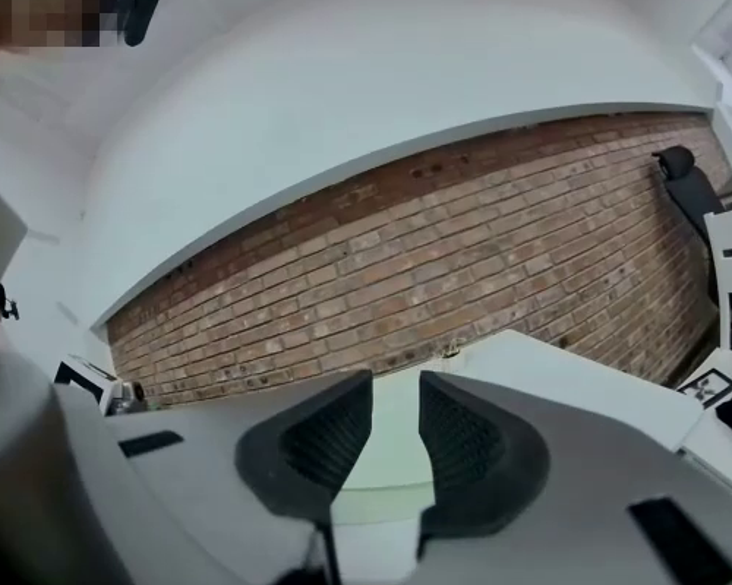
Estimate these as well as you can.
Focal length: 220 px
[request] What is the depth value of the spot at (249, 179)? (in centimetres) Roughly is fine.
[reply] About 69 centimetres
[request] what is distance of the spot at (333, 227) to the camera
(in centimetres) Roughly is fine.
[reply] About 77 centimetres
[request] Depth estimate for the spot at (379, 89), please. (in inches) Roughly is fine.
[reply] About 23 inches
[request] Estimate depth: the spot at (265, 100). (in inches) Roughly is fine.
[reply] About 27 inches
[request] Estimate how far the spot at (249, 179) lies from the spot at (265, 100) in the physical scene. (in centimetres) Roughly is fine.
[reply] About 39 centimetres
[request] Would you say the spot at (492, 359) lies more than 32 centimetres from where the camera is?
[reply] Yes
